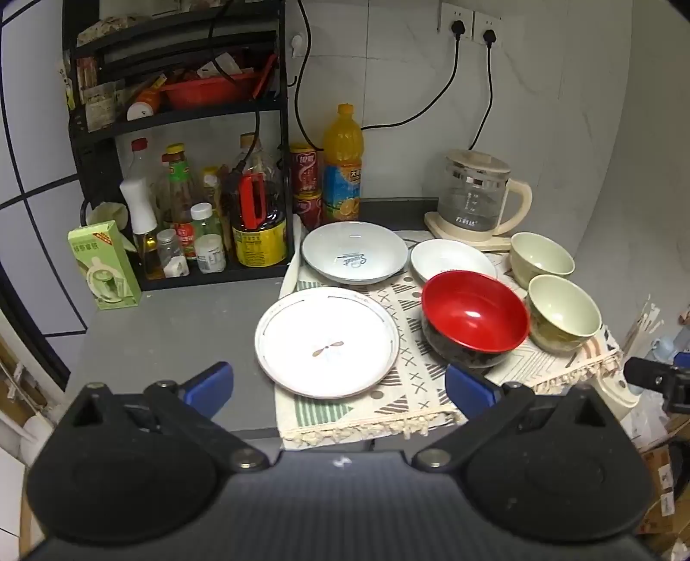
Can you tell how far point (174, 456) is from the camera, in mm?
54 millimetres

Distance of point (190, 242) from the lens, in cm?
58 centimetres

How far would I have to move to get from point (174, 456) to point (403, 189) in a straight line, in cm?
81 centimetres

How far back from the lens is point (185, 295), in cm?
56 centimetres

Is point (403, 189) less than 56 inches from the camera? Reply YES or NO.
YES

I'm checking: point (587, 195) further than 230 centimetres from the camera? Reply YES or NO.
NO

